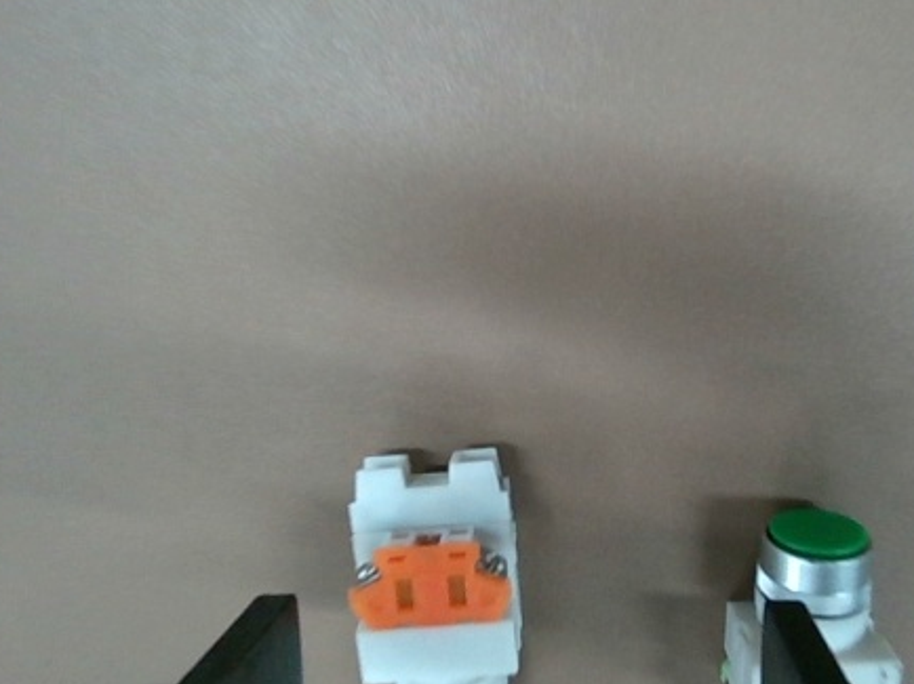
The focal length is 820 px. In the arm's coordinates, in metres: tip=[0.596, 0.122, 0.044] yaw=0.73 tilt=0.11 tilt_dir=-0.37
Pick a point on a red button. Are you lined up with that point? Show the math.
Red button: pixel (436, 615)
Going straight down, the gripper lands at: (532, 535)
Gap right in the picture ≈ -0.022 m
Gap up in the picture ≈ -0.006 m
Picture right, in the arm's axes = (cos(yaw), sin(yaw)) = (cos(0.73), sin(0.73)) = (0.745, 0.667)
Picture up, in the arm's axes = (-sin(yaw), cos(yaw)) = (-0.667, 0.745)
Move = gap right × picture right + gap up × picture up = -0.022 × (0.745, 0.667) + (-0.006) × (-0.667, 0.745) = (-0.012, -0.019) m
Goal = tip + move = (0.596, 0.122) + (-0.012, -0.019) = (0.584, 0.103) m
Length of the move = √((-0.012)² + (-0.019)²) = 0.022 m
Lined up (within 0.02 m)? 0.022 ≥ 0.02, so no
